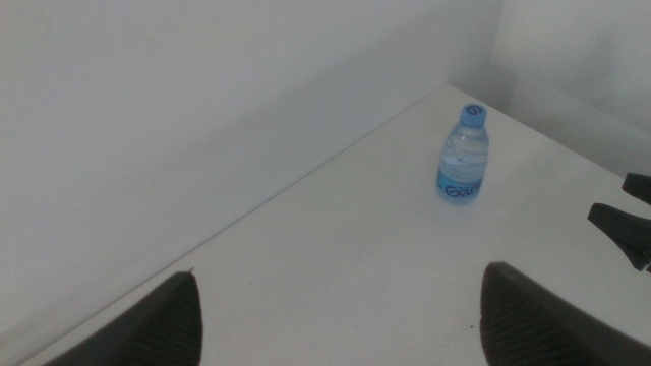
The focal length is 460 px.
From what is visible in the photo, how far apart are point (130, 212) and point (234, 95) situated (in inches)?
7.71

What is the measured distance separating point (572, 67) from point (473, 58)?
0.577ft

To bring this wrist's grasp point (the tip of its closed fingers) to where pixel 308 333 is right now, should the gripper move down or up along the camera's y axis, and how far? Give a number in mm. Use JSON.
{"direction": "down", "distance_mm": 167}

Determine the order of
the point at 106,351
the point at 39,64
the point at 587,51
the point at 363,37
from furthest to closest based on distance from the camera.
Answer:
the point at 587,51 → the point at 363,37 → the point at 39,64 → the point at 106,351

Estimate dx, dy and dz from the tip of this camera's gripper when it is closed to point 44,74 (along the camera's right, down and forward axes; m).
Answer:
(-0.259, -0.130, 0.301)

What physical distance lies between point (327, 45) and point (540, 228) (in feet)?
1.301

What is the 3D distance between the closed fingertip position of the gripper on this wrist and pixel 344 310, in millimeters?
520

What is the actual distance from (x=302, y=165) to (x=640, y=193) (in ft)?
1.493

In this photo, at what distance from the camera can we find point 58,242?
0.532 metres

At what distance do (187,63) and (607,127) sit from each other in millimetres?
734

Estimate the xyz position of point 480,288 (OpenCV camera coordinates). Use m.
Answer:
(0.205, 0.139, 0.611)

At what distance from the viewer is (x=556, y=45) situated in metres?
0.822

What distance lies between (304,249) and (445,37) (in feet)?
1.460

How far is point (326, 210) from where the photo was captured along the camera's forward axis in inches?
29.04

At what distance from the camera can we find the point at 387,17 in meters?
0.685

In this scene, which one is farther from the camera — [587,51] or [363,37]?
[587,51]

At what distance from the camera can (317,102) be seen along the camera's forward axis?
0.688 metres

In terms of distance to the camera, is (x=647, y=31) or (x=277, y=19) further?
(x=647, y=31)

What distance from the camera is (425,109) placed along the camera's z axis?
33.89 inches

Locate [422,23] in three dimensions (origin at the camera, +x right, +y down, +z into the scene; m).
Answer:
(0.157, -0.258, 0.747)

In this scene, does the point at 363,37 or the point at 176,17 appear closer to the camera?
the point at 176,17

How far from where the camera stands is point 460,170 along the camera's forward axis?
62.8 cm

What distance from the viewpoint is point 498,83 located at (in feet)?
3.155

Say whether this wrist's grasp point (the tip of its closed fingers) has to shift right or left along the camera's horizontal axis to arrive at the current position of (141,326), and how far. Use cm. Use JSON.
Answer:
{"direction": "left", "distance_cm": 3.9}

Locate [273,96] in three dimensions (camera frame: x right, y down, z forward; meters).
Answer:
(-0.070, -0.118, 0.623)

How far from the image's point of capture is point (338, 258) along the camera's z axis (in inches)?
26.54

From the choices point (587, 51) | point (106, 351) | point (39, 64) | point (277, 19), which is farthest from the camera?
point (587, 51)
